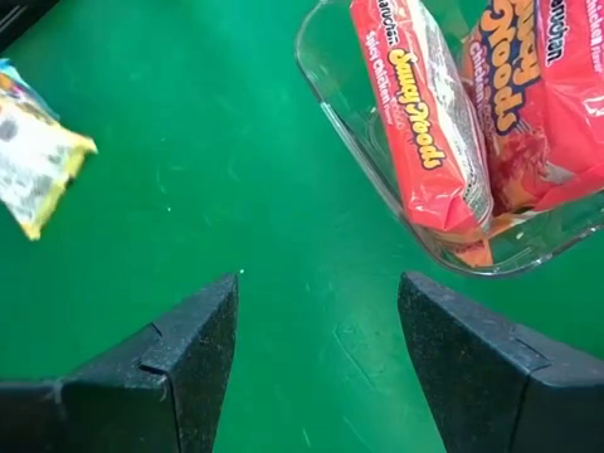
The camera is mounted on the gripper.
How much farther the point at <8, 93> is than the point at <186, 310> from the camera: 0.342 metres.
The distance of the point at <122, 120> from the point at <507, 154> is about 0.370 metres.
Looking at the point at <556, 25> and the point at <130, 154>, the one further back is the point at <130, 154>.
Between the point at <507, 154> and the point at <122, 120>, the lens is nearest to the point at <507, 154>.
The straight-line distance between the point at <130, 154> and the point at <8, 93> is 0.158 metres.
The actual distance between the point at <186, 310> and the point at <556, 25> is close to 0.198 metres.
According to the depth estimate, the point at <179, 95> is 0.399 metres from the camera.
